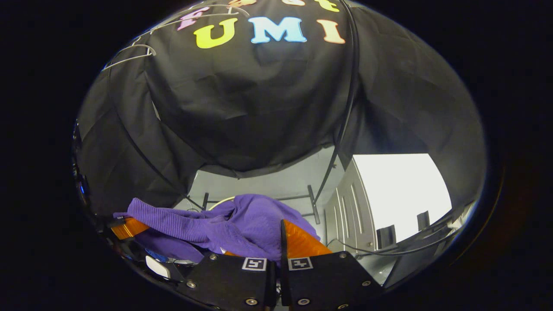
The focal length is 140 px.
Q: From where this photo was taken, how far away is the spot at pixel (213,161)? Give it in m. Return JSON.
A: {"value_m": 1.205}
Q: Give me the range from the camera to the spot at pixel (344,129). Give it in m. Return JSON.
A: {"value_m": 0.655}
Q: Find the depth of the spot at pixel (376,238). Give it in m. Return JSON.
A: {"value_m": 0.237}
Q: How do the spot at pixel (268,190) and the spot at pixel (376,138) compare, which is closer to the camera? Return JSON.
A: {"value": "spot at pixel (376,138)"}
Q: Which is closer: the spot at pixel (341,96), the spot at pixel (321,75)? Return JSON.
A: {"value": "spot at pixel (321,75)"}
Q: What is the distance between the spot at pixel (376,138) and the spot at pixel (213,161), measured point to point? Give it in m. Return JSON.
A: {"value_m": 1.383}
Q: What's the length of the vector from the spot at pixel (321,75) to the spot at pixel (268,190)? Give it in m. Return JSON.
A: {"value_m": 1.050}
